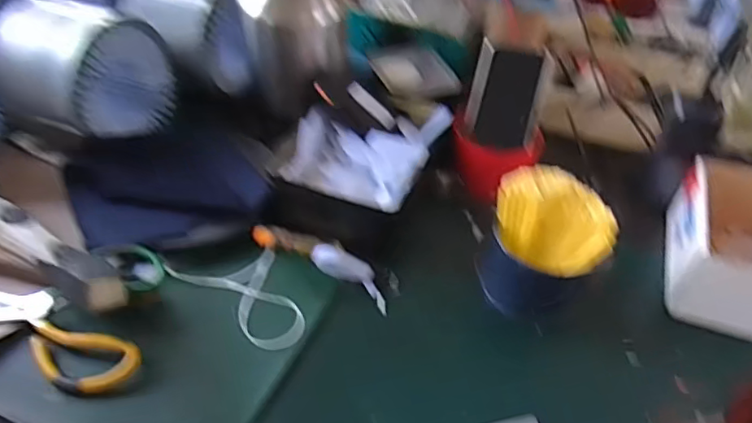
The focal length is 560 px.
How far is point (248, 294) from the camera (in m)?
0.54
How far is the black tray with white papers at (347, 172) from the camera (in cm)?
63.4
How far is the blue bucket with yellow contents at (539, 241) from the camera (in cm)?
54.1
